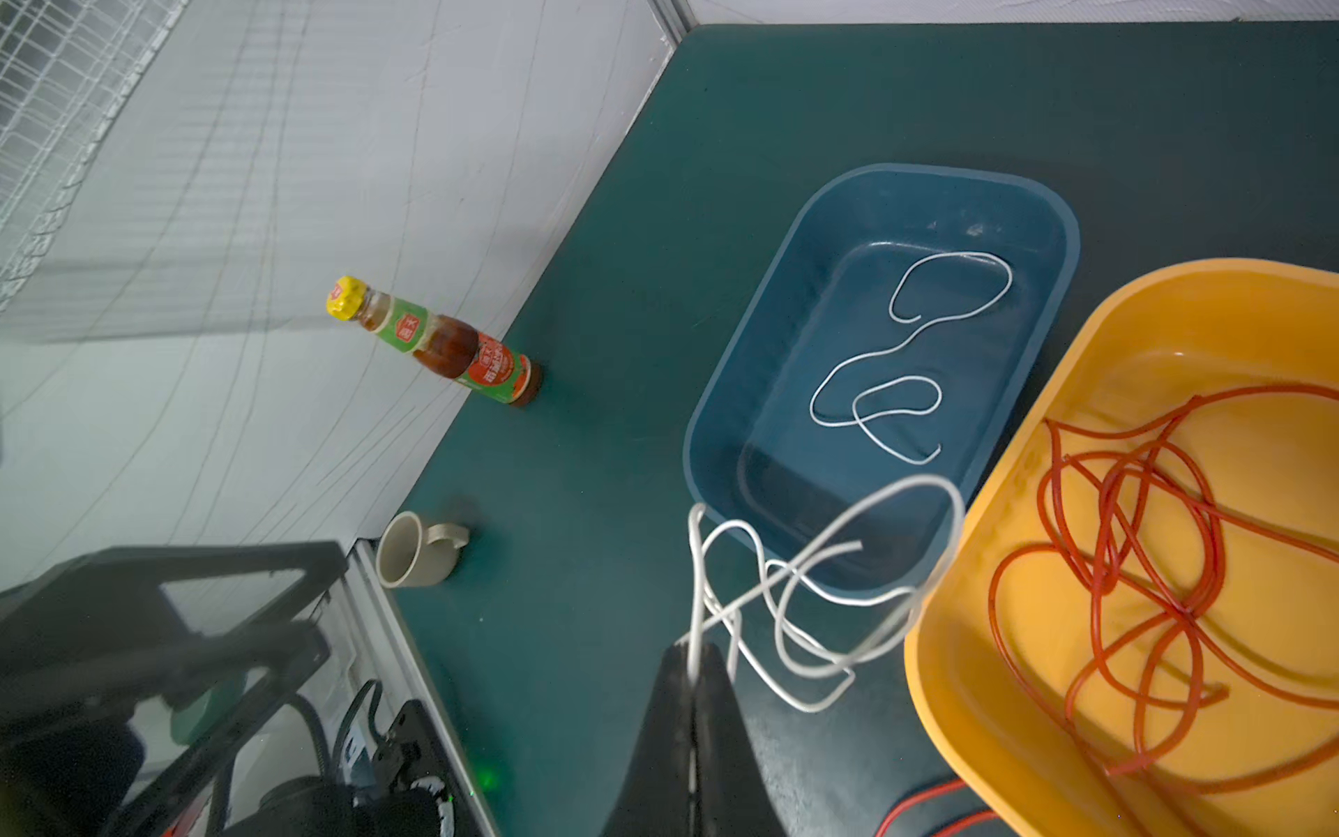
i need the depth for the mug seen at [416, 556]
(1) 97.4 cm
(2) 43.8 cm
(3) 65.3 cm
(2)
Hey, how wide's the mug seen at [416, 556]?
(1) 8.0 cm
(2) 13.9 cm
(1)
